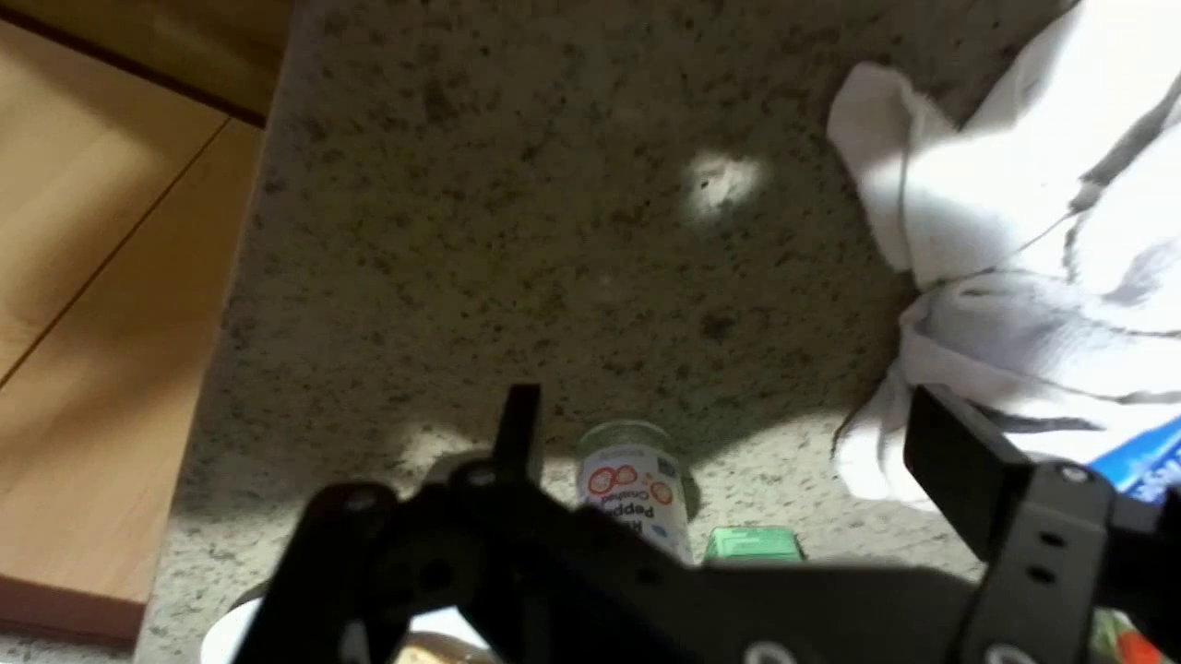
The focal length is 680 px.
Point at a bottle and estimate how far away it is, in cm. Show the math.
Location: (637, 489)
Edges: (577, 495), (684, 488)
Span in pixels = √((684 - 577)² + (495 - 488)²) = 107 px
Real span ≈ 4.4 cm
Distance = focal length × real span / span in pixels = 680 × 4.4 / 107 = 28.0 cm
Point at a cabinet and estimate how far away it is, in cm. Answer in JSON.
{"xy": [110, 305], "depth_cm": 67.5}
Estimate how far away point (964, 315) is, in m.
0.24
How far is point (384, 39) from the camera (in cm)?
18.8
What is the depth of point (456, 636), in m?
0.40
